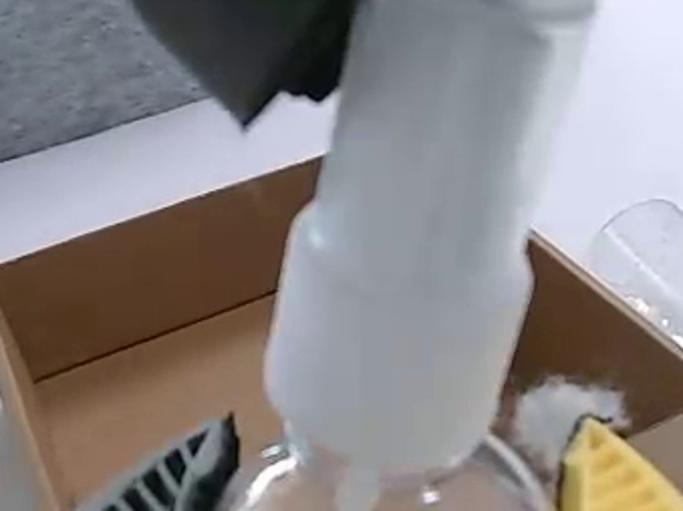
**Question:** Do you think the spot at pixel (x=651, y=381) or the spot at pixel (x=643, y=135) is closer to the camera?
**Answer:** the spot at pixel (x=651, y=381)

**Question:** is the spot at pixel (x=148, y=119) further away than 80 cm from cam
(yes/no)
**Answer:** no

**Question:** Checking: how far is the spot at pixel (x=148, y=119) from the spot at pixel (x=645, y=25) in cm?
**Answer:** approx. 27.7 cm

